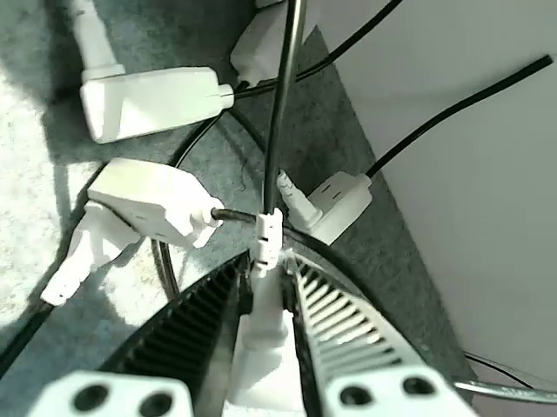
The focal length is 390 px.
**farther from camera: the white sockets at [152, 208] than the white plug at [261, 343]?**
yes

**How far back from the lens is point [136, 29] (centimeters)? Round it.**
18 centimeters

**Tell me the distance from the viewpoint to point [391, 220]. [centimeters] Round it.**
37 centimeters

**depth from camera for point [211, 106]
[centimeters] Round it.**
16 centimeters

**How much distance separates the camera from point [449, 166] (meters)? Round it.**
0.30 meters

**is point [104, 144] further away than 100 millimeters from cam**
yes

